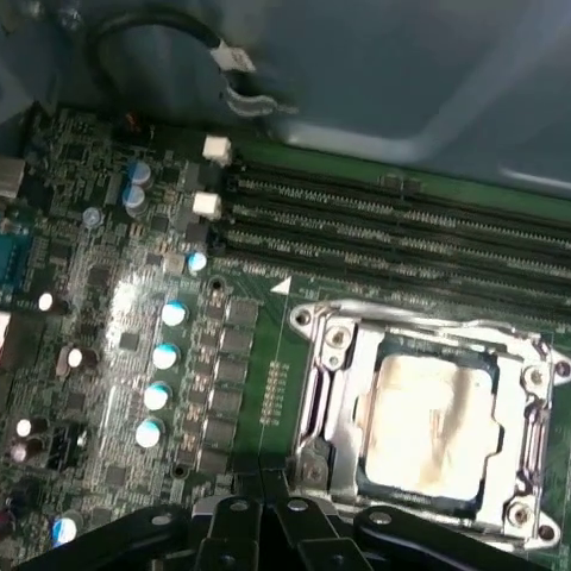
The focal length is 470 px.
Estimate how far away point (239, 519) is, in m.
0.105
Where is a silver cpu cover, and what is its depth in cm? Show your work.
Pixel: (426, 409)
Edge pixels: (303, 403), (545, 441)
Size in the image = √((545 - 303)² + (441 - 403)²) = 245 px
True size ≈ 8.3 cm
Distance from the camera = focal length · true size / size in the image = 470 · 8.3 / 245 = 15.9 cm
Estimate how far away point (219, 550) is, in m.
0.088
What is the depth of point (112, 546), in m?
0.092
